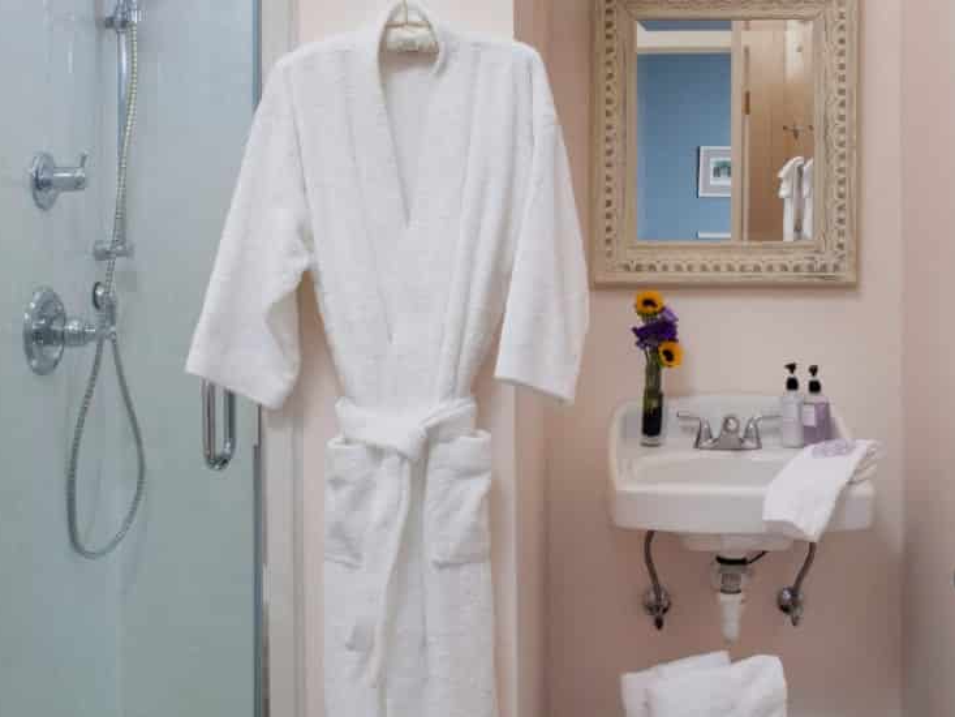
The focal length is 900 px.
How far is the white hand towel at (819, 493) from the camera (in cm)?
161.9
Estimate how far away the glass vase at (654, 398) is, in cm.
194.3
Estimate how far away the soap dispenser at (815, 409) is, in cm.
190.9
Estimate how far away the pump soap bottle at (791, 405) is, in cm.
192.2
